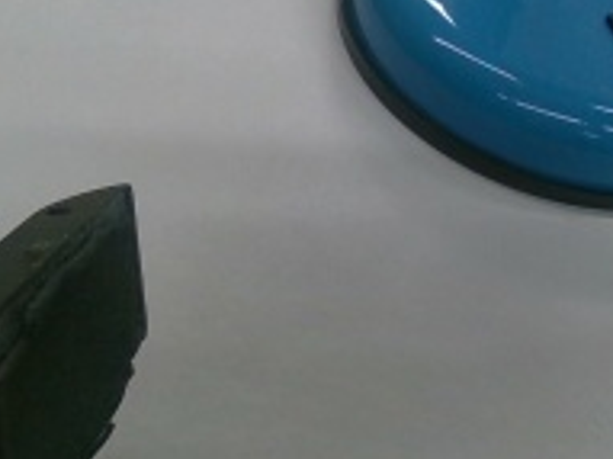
Is pixel [377, 335] farther from the camera than pixel [595, 197], or is it the other way around?
=> pixel [595, 197]
Is pixel [152, 203] at less than 10 cm from the camera? Write 1 for yes and 0 for no.
=> 0
Looking at this photo, would you say pixel [293, 457] is nearer to the camera than pixel [312, 226]? Write 1 for yes and 0 for no.
=> 1
distance from pixel [152, 203] to pixel [380, 354], in centimeters?
=> 6.2
What depth would a depth sensor at the camera report for pixel [380, 354], in centimeters?
=> 14.5
What's the range from the camera to pixel [341, 258], in centimeters?
=> 15.8
Pixel [293, 457] from pixel [595, 197], distance, in centimeters?
=> 9.9
